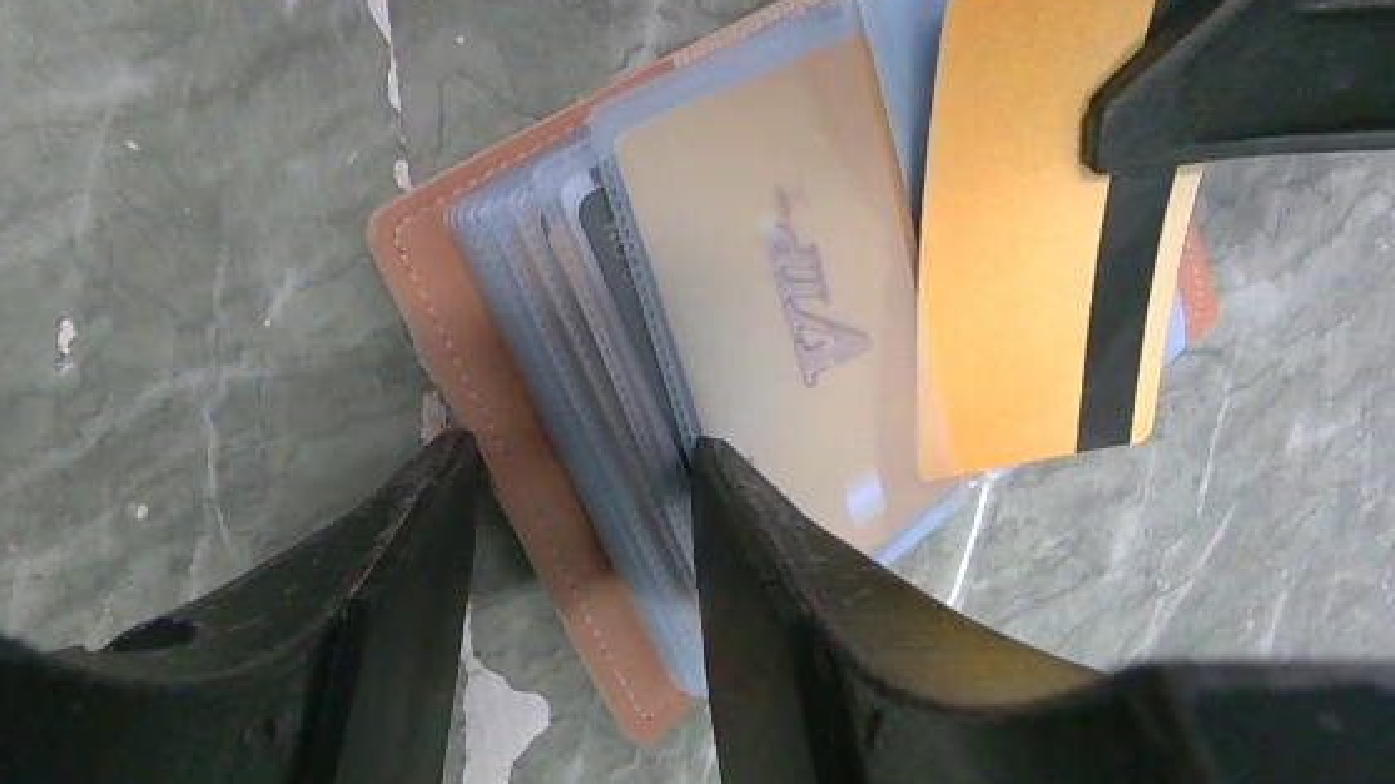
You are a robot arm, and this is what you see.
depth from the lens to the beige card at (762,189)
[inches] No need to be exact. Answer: Maybe 6 in.
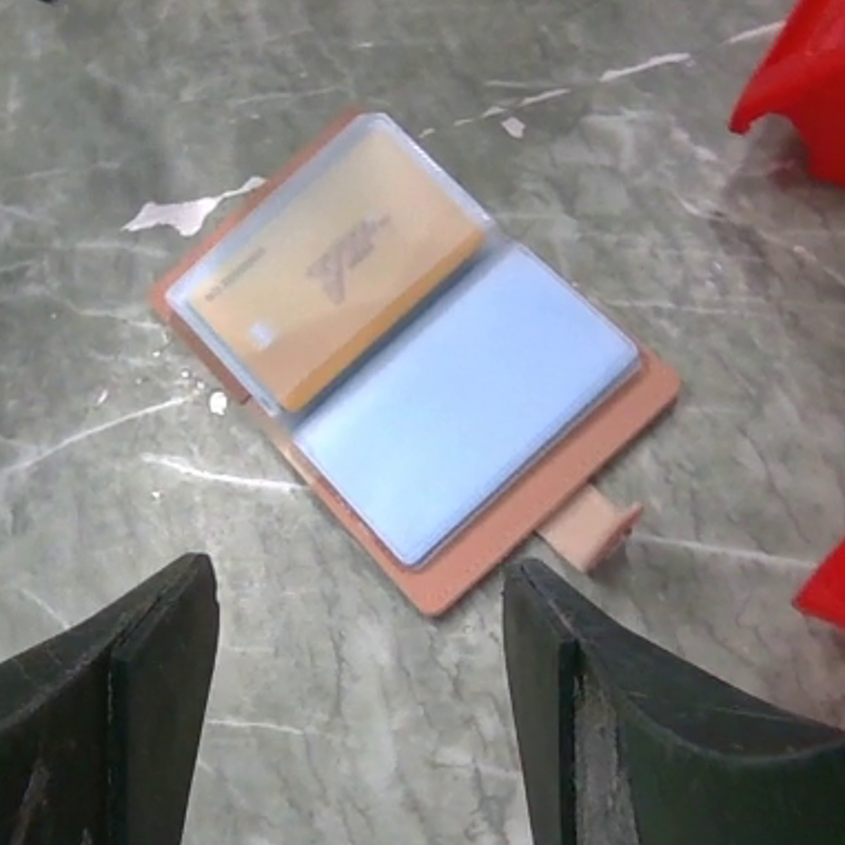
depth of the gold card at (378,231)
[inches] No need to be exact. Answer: Maybe 11 in.
